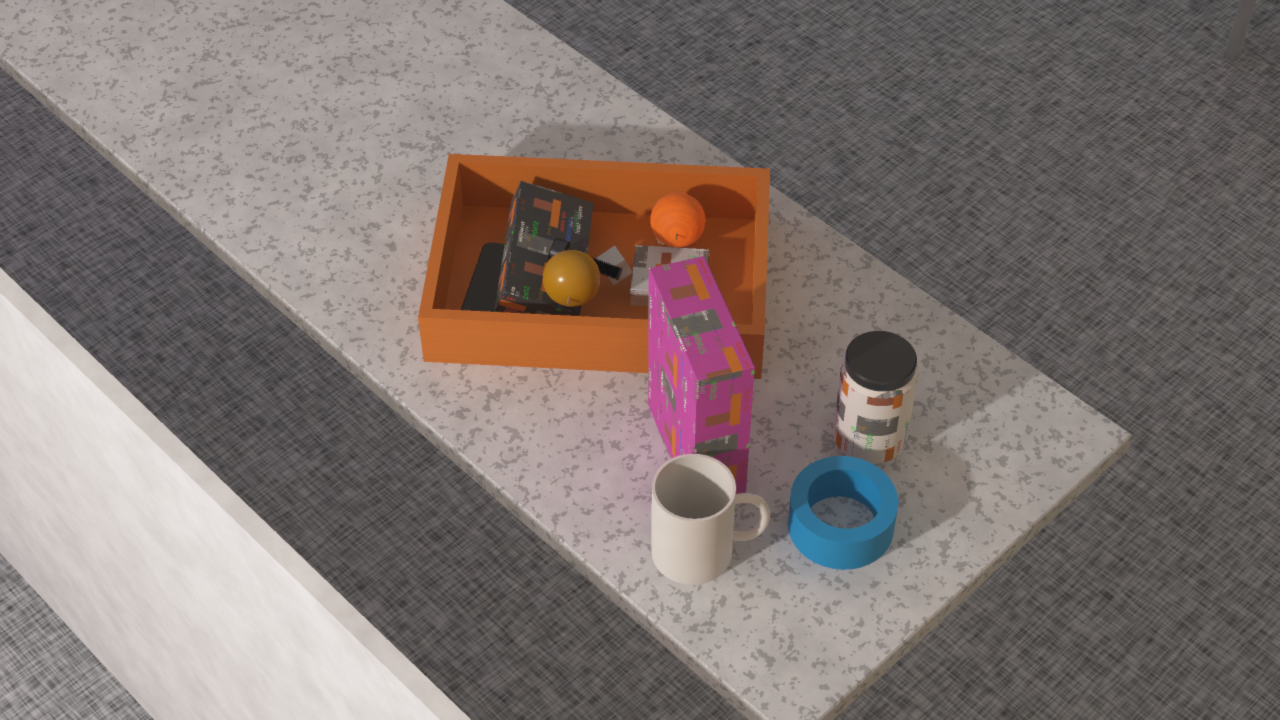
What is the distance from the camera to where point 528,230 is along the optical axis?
7.350ft

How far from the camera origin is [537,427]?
2.13 m

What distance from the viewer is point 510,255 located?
2207 millimetres

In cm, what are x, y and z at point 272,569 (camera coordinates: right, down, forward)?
(-35.5, 20.3, 188.5)

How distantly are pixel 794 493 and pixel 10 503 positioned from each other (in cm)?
123.6

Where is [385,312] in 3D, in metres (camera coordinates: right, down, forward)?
(-0.293, -0.055, 2.244)

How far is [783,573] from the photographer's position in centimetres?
201.0

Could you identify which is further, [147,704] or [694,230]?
[147,704]

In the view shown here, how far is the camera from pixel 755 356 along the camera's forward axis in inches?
84.65

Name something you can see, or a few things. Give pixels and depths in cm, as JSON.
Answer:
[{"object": "cube", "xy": [616, 260], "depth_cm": 222.5}, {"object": "mug", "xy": [697, 498], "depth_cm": 202.2}]

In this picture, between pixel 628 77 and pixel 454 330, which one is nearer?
pixel 454 330

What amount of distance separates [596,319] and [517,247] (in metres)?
0.15

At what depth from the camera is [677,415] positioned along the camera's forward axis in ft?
6.61

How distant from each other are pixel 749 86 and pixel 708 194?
139.9 centimetres

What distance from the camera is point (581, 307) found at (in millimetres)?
2245

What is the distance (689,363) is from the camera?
6.248 ft

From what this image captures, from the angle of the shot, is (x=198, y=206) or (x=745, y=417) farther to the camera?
(x=198, y=206)

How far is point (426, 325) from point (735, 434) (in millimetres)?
391
